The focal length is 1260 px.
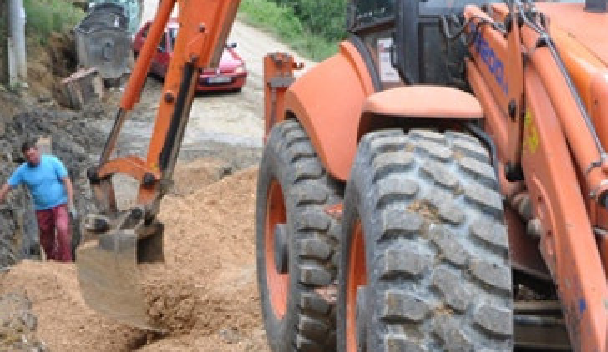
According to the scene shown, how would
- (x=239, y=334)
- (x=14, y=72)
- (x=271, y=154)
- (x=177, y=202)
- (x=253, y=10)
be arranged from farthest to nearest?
(x=253, y=10), (x=14, y=72), (x=177, y=202), (x=239, y=334), (x=271, y=154)

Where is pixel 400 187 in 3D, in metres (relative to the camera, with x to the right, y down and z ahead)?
(0.34, 0.04, 4.48)

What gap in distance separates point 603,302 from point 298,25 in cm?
3110

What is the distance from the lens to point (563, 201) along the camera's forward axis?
4351mm

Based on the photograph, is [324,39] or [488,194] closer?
[488,194]

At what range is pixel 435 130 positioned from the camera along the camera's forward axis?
4.95 m

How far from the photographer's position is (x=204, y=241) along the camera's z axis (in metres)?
11.8

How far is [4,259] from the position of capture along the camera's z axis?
13.7 meters

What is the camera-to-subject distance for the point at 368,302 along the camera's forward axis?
446 centimetres

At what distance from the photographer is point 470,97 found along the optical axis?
16.4 feet

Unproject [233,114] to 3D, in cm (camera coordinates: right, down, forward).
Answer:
(-131, -114, 2333)

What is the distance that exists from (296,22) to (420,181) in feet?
102

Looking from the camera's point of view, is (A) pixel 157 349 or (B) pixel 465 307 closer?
(B) pixel 465 307

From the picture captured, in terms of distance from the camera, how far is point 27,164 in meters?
13.1

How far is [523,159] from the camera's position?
4.74 m

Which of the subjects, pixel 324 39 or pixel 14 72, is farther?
pixel 324 39

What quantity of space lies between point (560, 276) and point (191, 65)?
424cm

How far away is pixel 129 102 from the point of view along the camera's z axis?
9.22 meters

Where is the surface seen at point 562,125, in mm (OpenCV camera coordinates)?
(917, -177, 4491)

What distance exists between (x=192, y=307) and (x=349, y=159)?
3745mm

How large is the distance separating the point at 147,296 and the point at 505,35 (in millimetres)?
5052

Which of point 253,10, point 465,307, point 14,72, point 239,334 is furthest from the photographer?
point 253,10

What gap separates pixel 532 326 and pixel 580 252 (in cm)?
68
